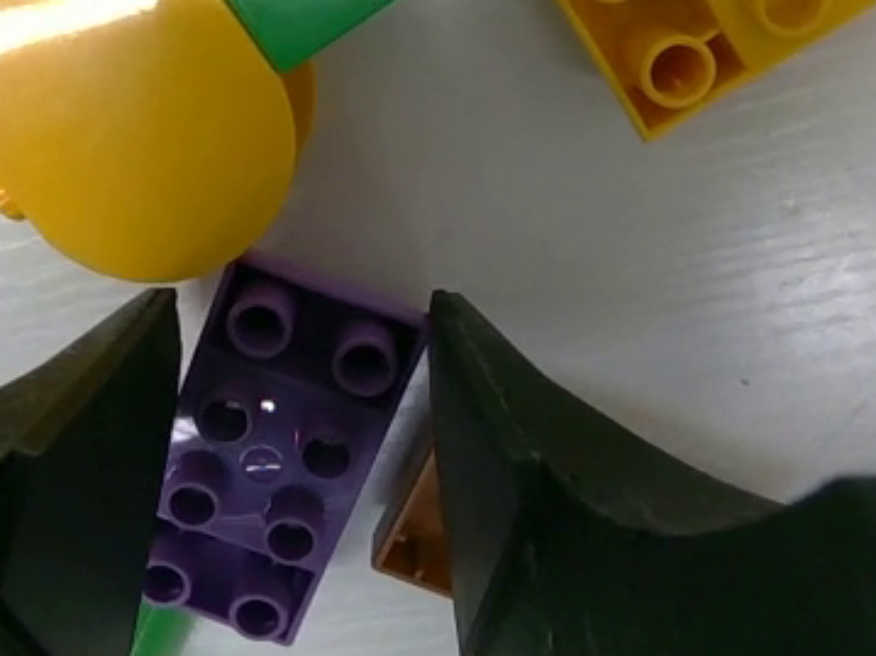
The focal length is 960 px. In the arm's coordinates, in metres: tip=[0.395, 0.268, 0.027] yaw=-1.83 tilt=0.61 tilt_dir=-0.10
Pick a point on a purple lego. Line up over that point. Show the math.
Purple lego: at (303, 364)
Where the gripper would land: (301, 316)
Offset right in the picture ≈ 0.002 m
Offset up in the picture ≈ -0.004 m
Picture right, in the arm's axes = (cos(yaw), sin(yaw)) = (cos(-1.83), sin(-1.83)) = (-0.256, -0.967)
Picture up, in the arm's axes = (-sin(yaw), cos(yaw)) = (0.967, -0.256)
Move = offset right × picture right + offset up × picture up = 0.002 × (-0.256, -0.967) + (-0.004) × (0.967, -0.256) = (-0.004, -0.001) m
Goal = tip + move = (0.395, 0.268) + (-0.004, -0.001) = (0.391, 0.267) m
Length of the move = √((-0.004)² + (-0.001)²) = 0.004 m
Lined up before the move (within 0.02 m)? 0.004 < 0.02, so yes
